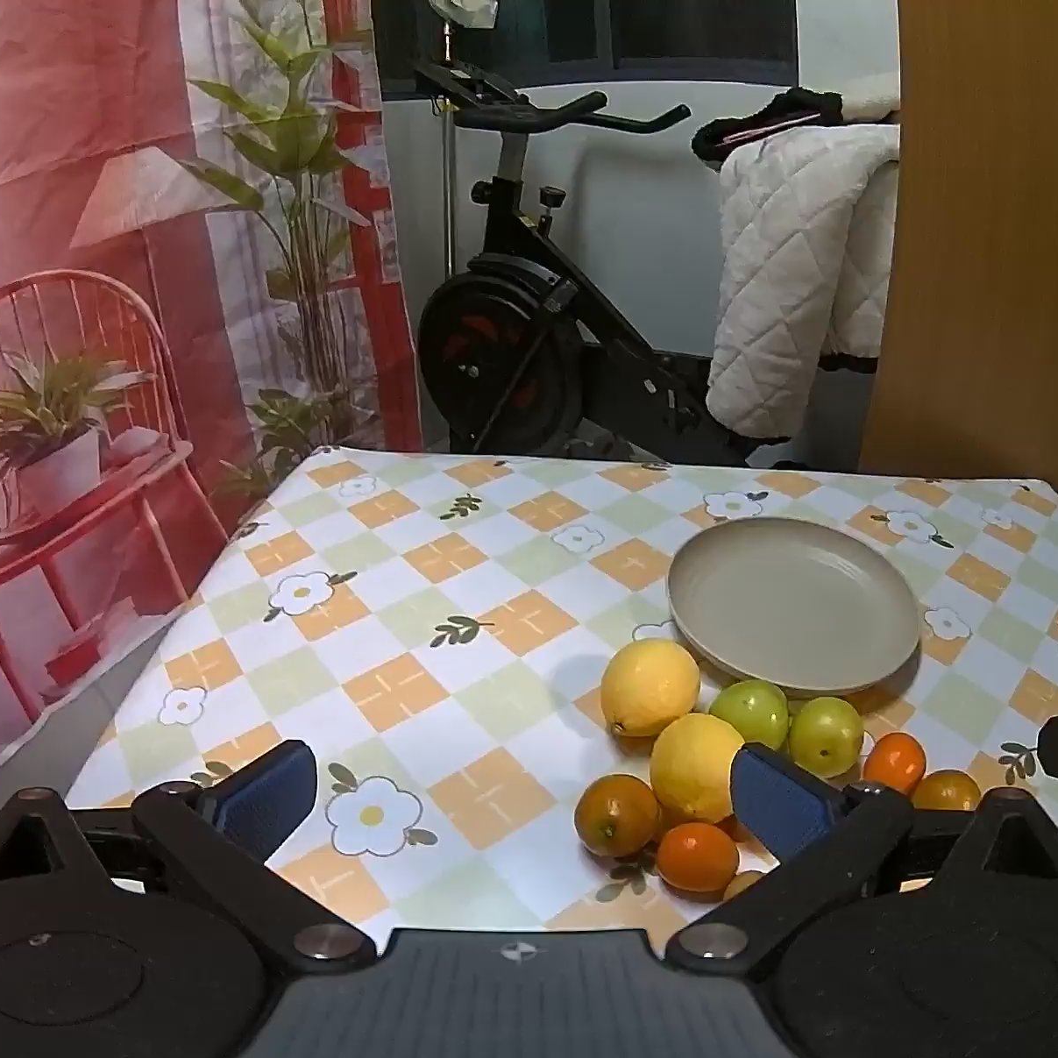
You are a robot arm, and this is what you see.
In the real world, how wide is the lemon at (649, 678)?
58 mm

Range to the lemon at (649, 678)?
Estimated at 367 mm.

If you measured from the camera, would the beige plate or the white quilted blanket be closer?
The beige plate is closer to the camera.

